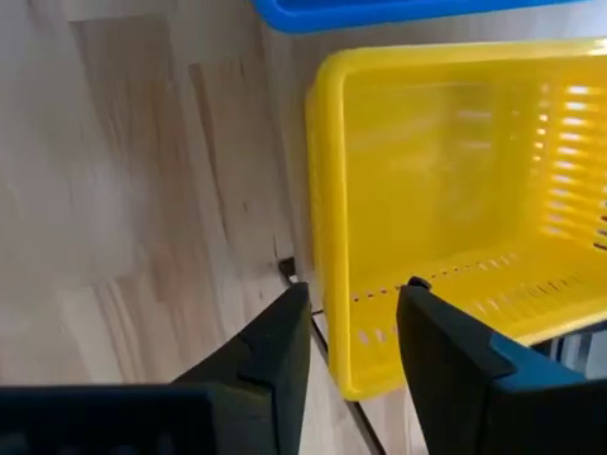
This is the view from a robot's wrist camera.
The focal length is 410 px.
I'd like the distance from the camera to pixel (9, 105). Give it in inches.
6.8 inches

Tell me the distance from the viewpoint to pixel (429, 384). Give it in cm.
8.1 centimeters

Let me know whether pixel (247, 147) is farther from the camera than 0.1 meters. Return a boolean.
true

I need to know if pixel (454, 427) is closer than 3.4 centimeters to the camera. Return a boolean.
false

